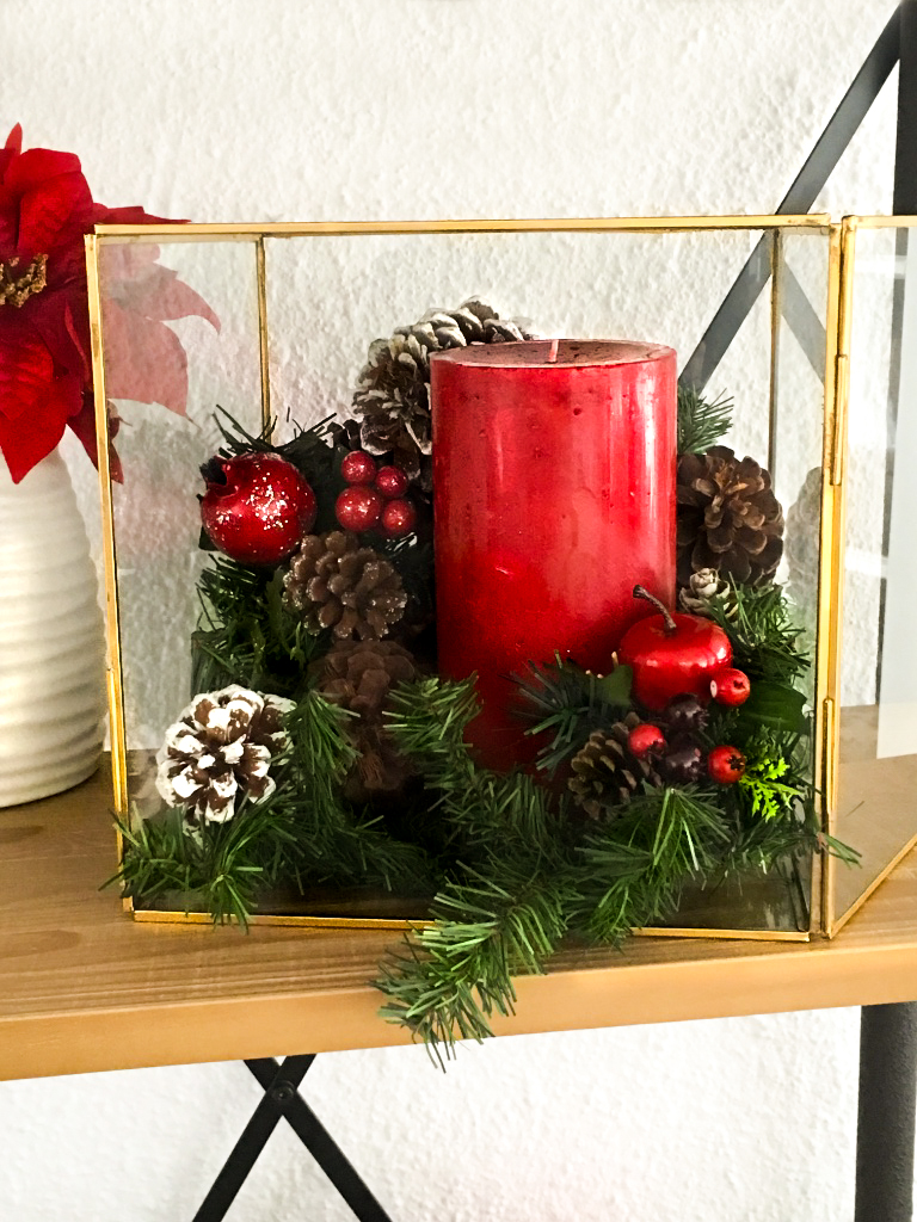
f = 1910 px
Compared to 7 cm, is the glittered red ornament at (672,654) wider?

nope

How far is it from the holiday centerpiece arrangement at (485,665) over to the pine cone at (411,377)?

9.9 cm

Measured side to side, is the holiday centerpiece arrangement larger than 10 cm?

yep

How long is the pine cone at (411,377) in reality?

6.3 cm

